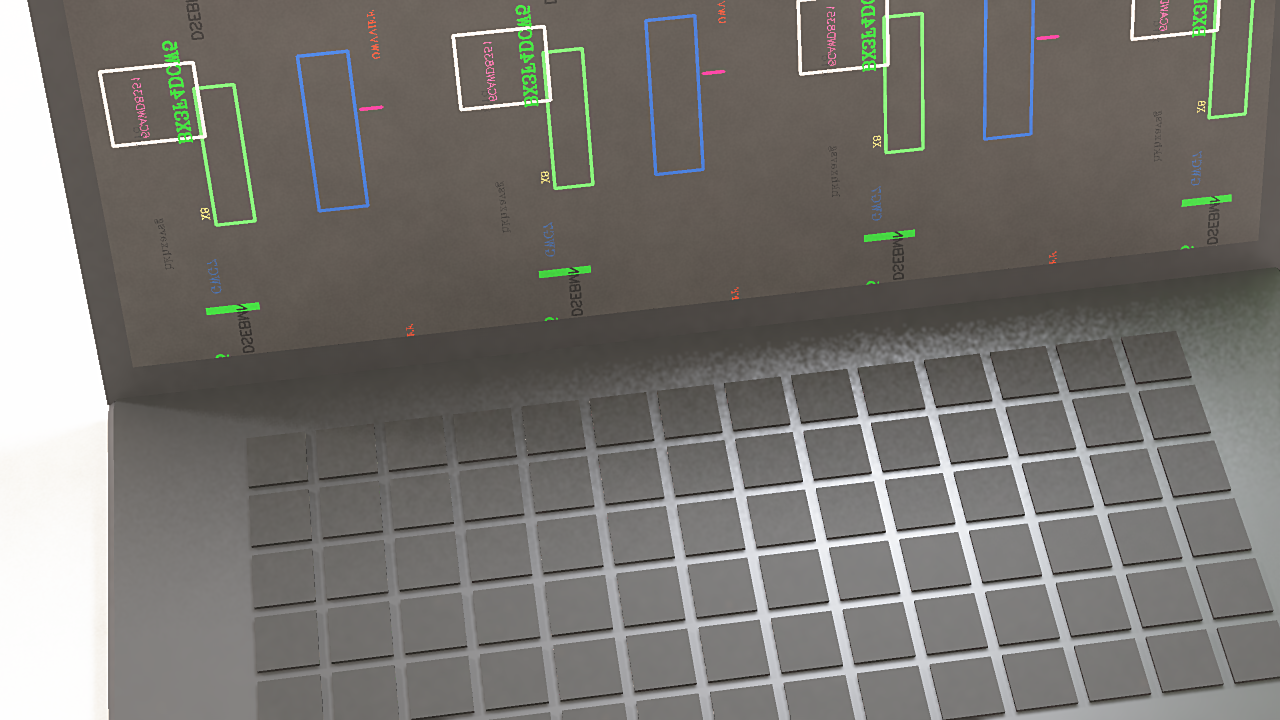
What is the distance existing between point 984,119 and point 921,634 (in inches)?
5.68

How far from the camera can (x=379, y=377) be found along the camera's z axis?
64.0 centimetres

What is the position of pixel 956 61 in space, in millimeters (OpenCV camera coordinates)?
(86, -81, 620)

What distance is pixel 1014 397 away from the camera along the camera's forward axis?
2.082 ft

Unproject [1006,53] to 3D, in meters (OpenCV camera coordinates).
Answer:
(0.100, -0.083, 0.620)

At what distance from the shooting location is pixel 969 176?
2.087 ft

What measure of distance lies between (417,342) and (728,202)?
95mm

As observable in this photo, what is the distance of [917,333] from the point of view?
0.649m

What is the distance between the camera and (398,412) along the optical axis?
2.077 feet

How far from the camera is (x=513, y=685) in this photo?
1.908 ft

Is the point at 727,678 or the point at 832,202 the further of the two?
the point at 832,202

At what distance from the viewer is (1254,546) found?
60.6cm

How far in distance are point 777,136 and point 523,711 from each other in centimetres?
17.1

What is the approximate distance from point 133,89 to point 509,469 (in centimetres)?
14.2

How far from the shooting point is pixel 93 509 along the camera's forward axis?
0.629 metres

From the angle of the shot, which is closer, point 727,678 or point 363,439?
point 727,678

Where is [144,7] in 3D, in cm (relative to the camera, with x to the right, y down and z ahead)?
(-12.7, -9.0, 58.5)

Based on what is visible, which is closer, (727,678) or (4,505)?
(727,678)

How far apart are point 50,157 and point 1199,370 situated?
1.154 feet

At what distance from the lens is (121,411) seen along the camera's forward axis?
633mm

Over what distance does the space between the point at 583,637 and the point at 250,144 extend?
15.7 centimetres
